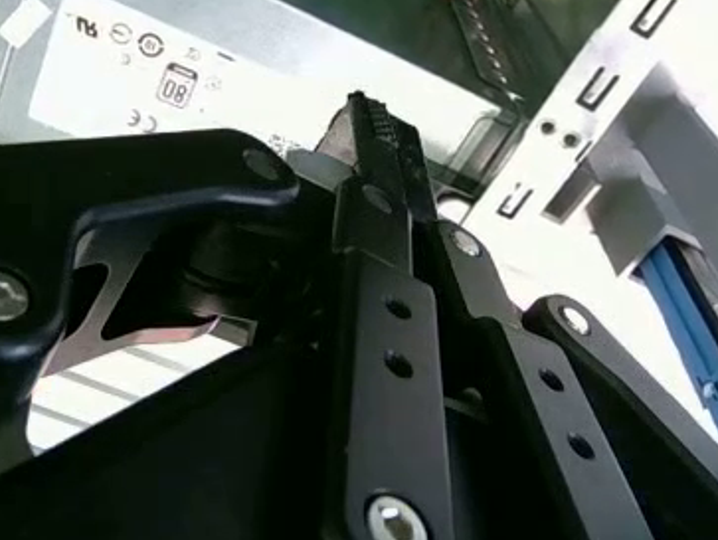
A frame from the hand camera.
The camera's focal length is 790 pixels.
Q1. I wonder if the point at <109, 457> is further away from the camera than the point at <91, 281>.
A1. No.

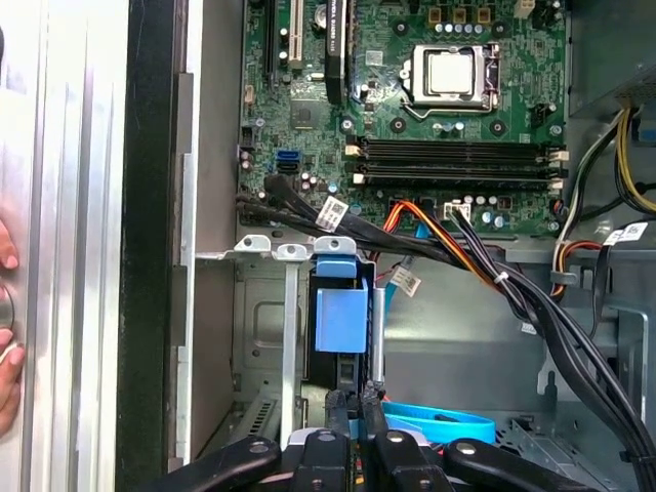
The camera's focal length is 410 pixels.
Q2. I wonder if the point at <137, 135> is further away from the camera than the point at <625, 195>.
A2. No.

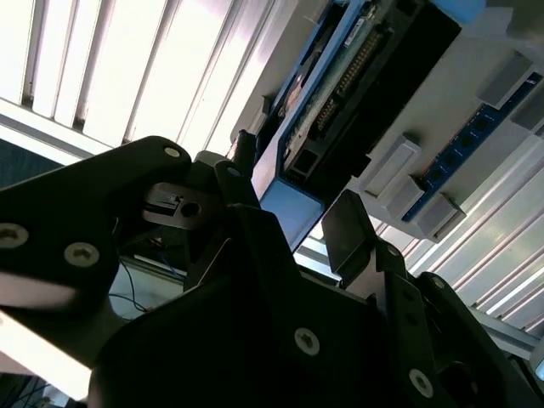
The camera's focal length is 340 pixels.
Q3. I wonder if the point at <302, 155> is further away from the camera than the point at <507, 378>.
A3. Yes.

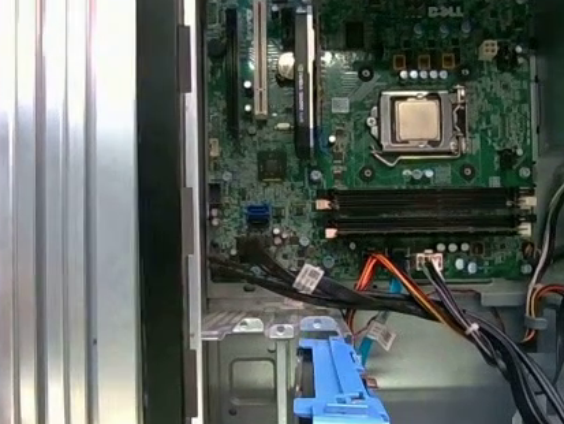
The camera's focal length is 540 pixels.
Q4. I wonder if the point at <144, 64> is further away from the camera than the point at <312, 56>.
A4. No.

